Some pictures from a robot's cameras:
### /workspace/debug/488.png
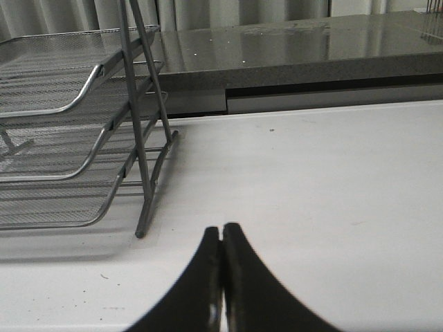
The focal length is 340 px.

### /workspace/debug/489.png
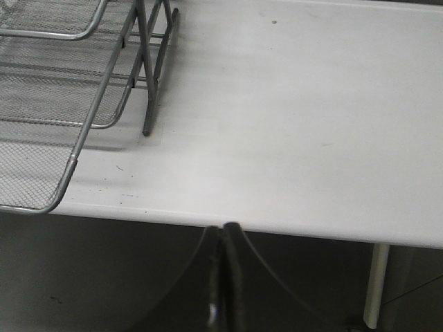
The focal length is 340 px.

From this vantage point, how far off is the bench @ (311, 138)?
Roughly 46.7 cm.
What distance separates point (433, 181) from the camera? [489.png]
Depth: 43.5 cm.
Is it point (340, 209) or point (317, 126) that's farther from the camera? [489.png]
That's point (317, 126).
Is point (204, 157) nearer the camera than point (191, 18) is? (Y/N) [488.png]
Y
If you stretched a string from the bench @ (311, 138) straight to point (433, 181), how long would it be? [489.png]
Estimated: 15.8 cm.
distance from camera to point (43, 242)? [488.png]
Around 39.9 cm.
